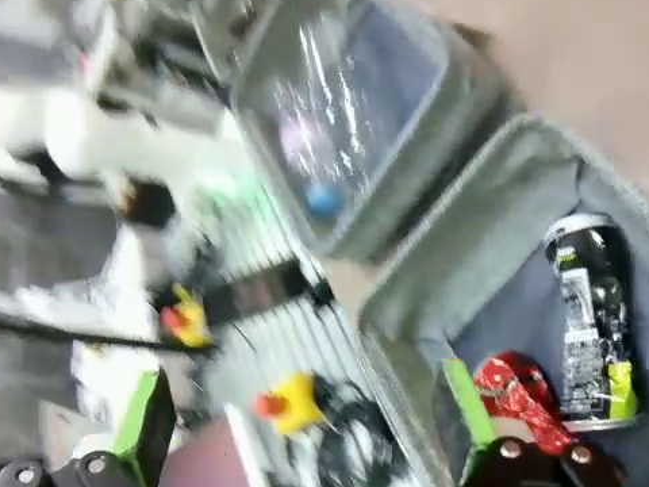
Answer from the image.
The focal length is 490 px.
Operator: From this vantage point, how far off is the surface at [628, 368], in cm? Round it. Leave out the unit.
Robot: 24
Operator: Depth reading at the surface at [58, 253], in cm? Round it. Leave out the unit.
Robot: 320
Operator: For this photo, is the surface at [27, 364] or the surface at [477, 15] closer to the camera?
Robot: surface at [477, 15]
